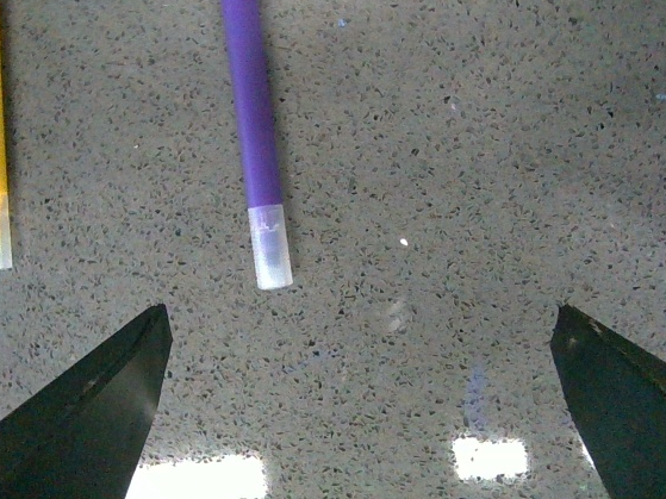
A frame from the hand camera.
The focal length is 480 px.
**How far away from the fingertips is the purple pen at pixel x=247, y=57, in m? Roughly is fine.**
It's 0.14 m.

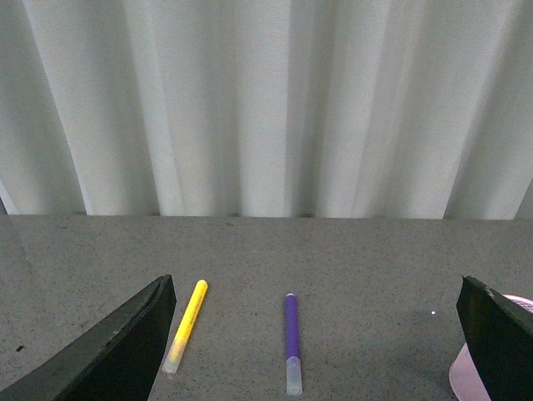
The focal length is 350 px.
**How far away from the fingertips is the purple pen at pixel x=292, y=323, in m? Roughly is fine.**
It's 0.34 m.

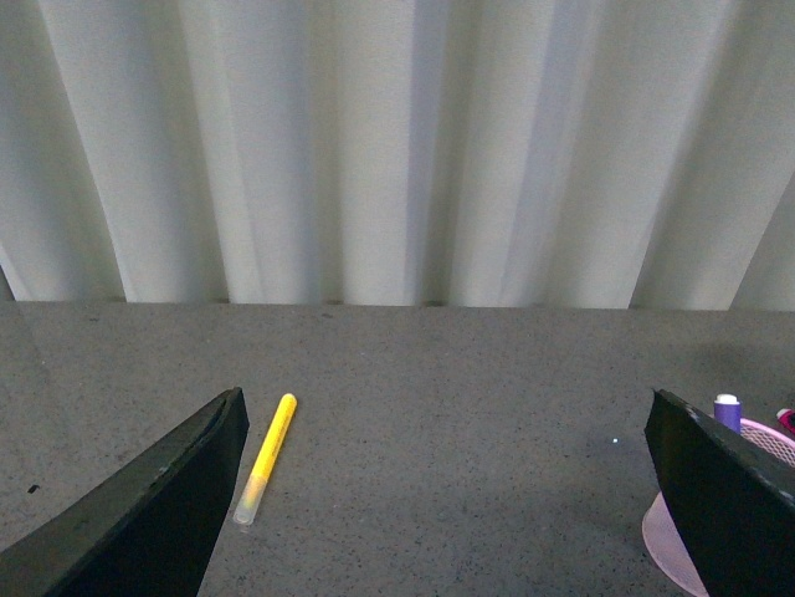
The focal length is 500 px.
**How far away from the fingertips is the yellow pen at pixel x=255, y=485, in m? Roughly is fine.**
It's 0.34 m.

